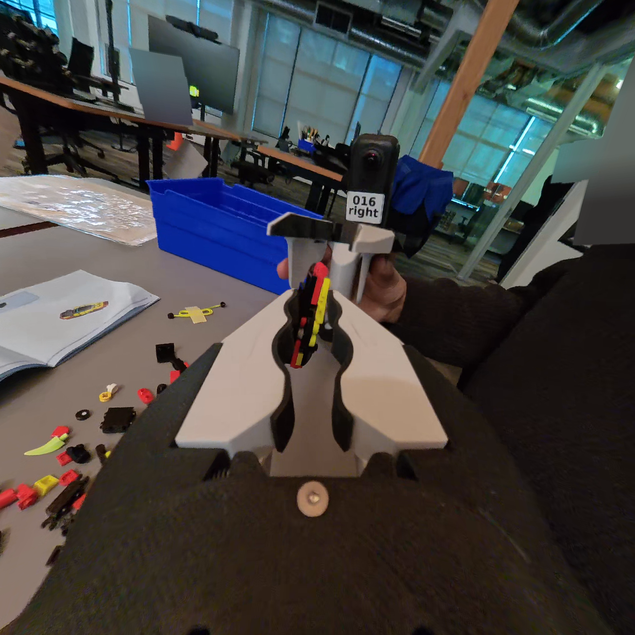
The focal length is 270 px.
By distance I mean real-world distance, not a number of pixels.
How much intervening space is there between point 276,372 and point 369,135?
0.848 feet

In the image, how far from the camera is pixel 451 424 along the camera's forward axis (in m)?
0.068

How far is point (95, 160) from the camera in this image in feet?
10.254

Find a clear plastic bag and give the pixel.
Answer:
[68, 206]

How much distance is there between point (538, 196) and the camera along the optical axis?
4.086 metres

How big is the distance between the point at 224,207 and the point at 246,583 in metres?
0.637

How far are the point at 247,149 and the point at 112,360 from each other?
4992 mm

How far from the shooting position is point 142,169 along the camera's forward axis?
265.6 centimetres

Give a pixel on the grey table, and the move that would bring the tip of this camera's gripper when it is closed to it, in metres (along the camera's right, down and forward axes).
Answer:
(41, 254), offset (-0.350, -0.066, 0.186)

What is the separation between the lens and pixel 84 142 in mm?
3083

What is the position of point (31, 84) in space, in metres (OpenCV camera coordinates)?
(-1.679, -1.365, 1.563)

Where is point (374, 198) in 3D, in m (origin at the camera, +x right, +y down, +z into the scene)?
(0.058, -0.122, 0.273)

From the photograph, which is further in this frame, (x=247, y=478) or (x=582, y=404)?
(x=582, y=404)

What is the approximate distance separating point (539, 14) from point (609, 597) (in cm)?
443.5

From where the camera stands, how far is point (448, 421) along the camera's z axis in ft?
0.225

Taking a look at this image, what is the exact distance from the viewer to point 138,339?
10.81 inches

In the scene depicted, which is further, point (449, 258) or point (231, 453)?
point (449, 258)

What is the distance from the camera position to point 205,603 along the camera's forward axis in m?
0.039

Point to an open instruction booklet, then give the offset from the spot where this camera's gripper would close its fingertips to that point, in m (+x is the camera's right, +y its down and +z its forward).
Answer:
[68,326], offset (-0.238, 0.023, 0.103)
